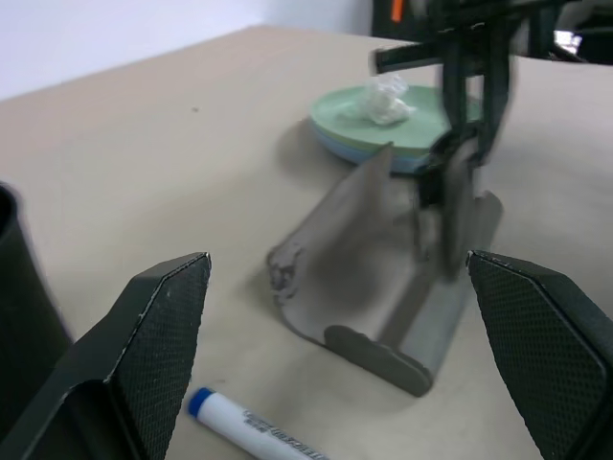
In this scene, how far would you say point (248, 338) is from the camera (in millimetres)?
206

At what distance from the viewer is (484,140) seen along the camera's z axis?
198 mm

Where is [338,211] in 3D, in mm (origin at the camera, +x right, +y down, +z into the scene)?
(22, -14, 258)

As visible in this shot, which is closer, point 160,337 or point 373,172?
point 160,337

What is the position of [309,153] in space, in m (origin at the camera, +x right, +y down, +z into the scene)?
(0.003, -0.079, 0.379)

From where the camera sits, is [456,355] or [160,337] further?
[456,355]

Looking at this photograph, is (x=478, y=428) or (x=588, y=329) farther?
(x=478, y=428)

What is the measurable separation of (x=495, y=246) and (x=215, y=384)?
0.650 ft

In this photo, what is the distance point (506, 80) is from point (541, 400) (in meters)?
0.174

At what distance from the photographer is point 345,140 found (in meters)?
0.328

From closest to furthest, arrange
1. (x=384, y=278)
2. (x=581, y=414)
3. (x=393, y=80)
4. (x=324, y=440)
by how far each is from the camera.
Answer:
(x=581, y=414)
(x=324, y=440)
(x=384, y=278)
(x=393, y=80)

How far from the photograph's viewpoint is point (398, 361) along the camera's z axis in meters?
0.177

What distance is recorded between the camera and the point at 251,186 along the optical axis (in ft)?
1.089

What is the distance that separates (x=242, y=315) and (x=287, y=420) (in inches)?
2.62

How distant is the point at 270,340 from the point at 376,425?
2.71 inches

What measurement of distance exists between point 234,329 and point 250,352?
0.061 ft

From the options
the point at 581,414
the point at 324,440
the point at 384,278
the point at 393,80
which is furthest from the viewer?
the point at 393,80

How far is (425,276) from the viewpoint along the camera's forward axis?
238mm

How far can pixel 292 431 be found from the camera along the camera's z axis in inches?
6.56

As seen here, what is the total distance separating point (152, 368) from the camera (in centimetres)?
6.7

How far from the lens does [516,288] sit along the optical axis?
80 millimetres

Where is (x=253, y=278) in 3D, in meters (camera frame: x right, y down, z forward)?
(-0.034, 0.029, 0.241)
